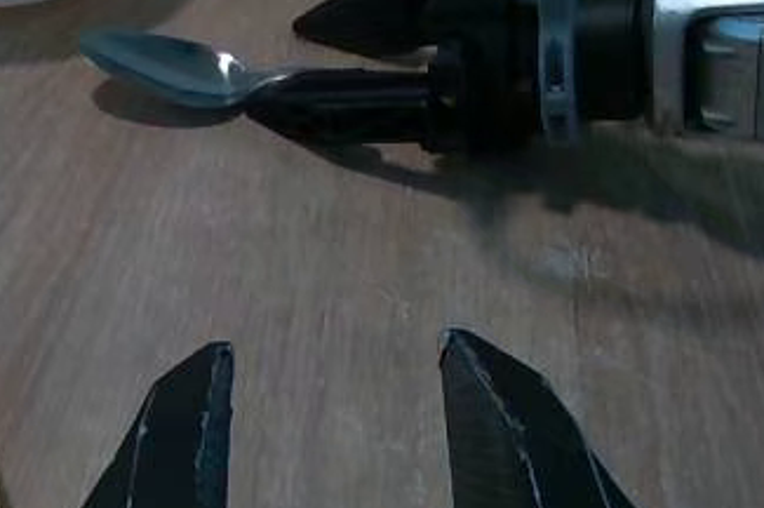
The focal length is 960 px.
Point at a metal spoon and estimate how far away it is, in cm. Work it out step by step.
Pixel: (186, 71)
Edges: (81, 46), (257, 90)
Size in the image = sqrt((257 - 81)^2 + (90 - 46)^2) = 181 px
Real size ≈ 6.7 cm
Depth = focal length * real size / size in the image = 960 * 6.7 / 181 = 35.5 cm
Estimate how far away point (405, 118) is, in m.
0.330
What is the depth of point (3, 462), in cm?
24.2
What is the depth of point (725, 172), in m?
0.343
